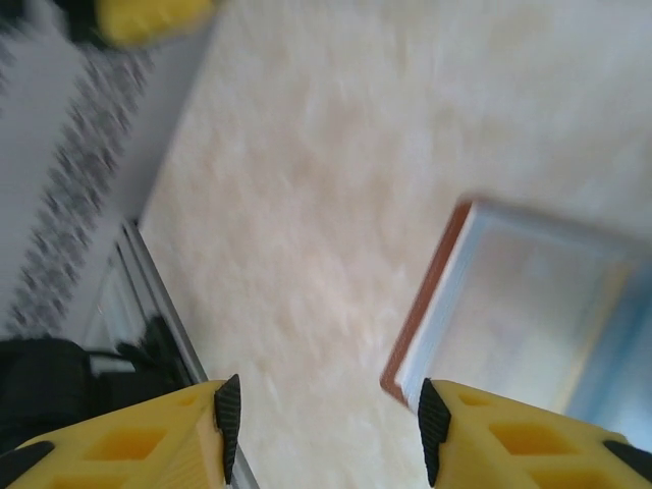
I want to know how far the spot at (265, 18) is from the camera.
384 mm, roughly.
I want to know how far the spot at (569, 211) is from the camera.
162 mm, roughly.
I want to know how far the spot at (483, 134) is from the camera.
196 mm, roughly.
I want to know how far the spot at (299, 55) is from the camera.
329 mm, roughly.
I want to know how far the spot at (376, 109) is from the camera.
253 mm, roughly.
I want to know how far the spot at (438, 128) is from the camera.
217 mm, roughly.
